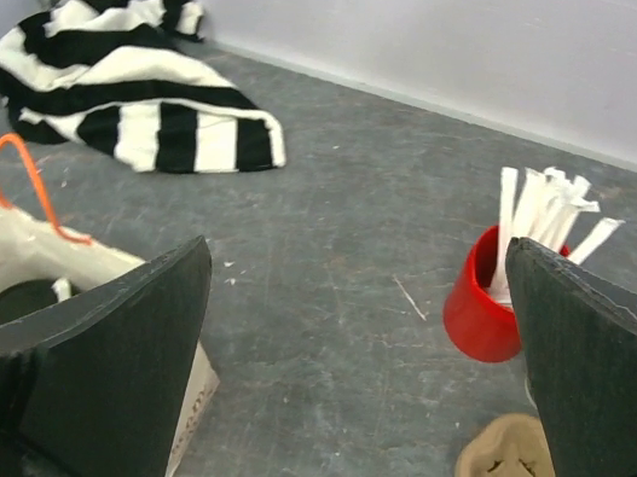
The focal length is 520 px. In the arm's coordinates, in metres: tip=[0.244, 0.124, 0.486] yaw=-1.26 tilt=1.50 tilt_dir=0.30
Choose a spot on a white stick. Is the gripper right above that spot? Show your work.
White stick: pixel (608, 224)
Where the gripper would land: (344, 470)
Gap right in the image ≈ 0.243 m
Gap up in the image ≈ 0.180 m
Image right, in the arm's axes = (cos(yaw), sin(yaw)) = (cos(-1.26), sin(-1.26)) = (0.306, -0.952)
Image up, in the arm's axes = (-sin(yaw), cos(yaw)) = (0.952, 0.306)
Move = gap right × image right + gap up × image up = 0.243 × (0.306, -0.952) + 0.180 × (0.952, 0.306) = (0.246, -0.176) m
Target = tip + move = (0.244, 0.124) + (0.246, -0.176) = (0.490, -0.052) m
Distance to move = √(0.246² + (-0.176)²) = 0.302 m
Lined up (within 0.02 m)? 0.302 ≥ 0.02, so no
